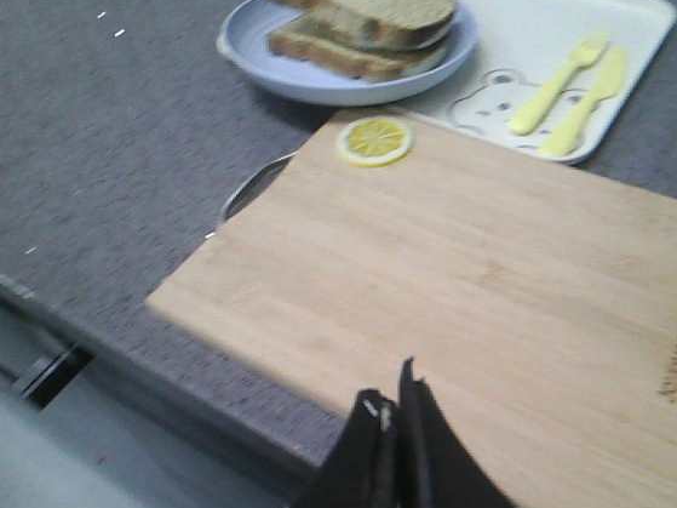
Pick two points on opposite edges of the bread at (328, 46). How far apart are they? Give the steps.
Real span ≈ 15.1 cm
Edges: (269, 36), (433, 65)
Span in pixels = √((433 - 269)² + (65 - 36)²) = 167 px
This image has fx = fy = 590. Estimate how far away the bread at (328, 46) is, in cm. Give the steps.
Distance = focal length · real span / span in pixels = 590 · 15.1 / 167 = 53.3 cm
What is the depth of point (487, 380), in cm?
33.5
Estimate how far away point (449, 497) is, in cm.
7.6
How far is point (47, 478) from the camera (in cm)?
120.6
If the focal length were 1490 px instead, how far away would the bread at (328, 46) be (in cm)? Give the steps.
Distance = focal length · real span / span in pixels = 1490 · 15.1 / 167 = 134.7 cm
